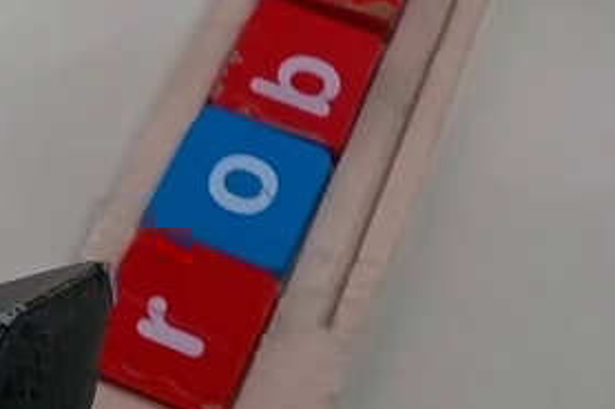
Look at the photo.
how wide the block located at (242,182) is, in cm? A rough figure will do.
3cm
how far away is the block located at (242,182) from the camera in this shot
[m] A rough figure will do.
0.18m
